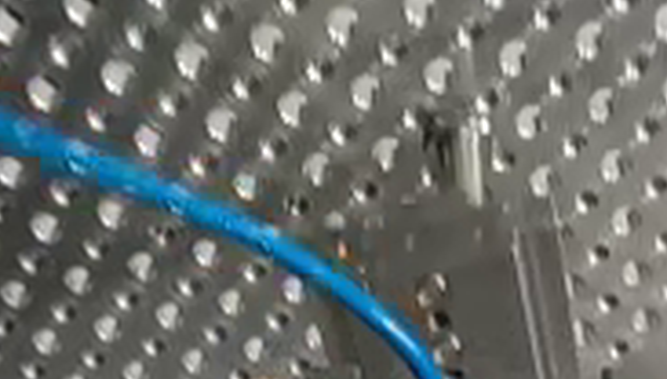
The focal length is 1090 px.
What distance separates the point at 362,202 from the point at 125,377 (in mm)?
104

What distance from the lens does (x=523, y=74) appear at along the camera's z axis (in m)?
0.283

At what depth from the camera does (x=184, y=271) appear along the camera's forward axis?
1.080ft

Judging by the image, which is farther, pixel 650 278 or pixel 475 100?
pixel 650 278

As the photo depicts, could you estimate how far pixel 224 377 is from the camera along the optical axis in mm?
353

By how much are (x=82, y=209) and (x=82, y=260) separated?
1.7cm

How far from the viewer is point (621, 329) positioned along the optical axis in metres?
0.329

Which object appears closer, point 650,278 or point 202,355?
point 650,278

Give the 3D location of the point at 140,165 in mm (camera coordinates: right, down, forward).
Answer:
(-52, -6, 309)

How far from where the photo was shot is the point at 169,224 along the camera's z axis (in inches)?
12.54

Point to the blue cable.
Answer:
(56,151)

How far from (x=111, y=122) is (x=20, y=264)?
5.9 centimetres

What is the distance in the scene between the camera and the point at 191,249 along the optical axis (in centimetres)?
32.5

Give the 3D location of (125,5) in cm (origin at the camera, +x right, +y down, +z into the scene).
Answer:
(-5.0, -4.5, 28.2)

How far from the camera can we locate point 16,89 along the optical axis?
29.9 cm

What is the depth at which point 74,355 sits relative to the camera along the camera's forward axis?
351mm

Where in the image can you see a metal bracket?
[475, 275]

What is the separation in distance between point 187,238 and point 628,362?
0.463ft
